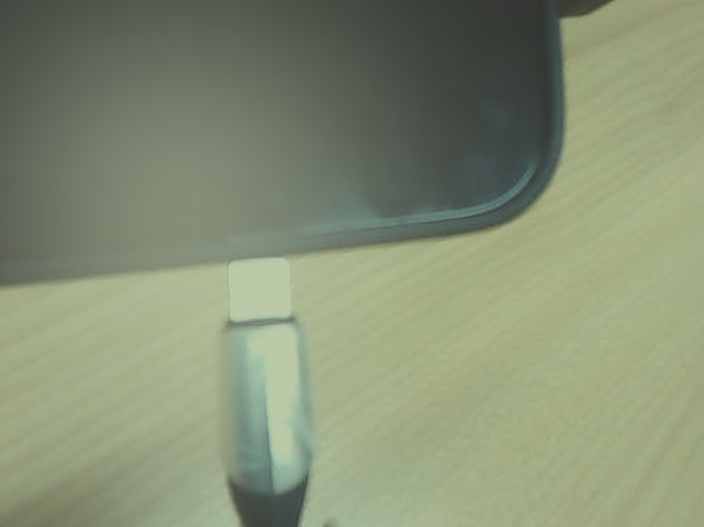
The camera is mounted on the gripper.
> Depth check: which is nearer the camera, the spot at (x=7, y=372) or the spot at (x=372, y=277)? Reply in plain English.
Of the spot at (x=7, y=372) and the spot at (x=372, y=277), the camera is closer to the spot at (x=7, y=372).
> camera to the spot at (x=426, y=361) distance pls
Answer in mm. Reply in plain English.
The spot at (x=426, y=361) sits 189 mm from the camera.
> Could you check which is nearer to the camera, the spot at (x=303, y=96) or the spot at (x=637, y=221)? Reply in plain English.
Between the spot at (x=303, y=96) and the spot at (x=637, y=221), the one more in the foreground is the spot at (x=303, y=96).
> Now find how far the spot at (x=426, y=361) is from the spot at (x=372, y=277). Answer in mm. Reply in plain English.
The segment joining the spot at (x=372, y=277) and the spot at (x=426, y=361) has a length of 26 mm.
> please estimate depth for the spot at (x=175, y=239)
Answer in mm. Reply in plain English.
From where the picture was taken, the spot at (x=175, y=239) is about 75 mm away.
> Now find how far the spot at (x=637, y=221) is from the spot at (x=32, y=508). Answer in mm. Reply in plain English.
The direct distance between the spot at (x=32, y=508) and the spot at (x=637, y=221) works out to 218 mm.
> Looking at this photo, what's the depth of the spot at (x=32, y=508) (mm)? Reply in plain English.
The camera sees the spot at (x=32, y=508) at a depth of 130 mm.
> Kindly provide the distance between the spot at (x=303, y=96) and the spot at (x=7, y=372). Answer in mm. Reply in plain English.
The direct distance between the spot at (x=303, y=96) and the spot at (x=7, y=372) works out to 90 mm.
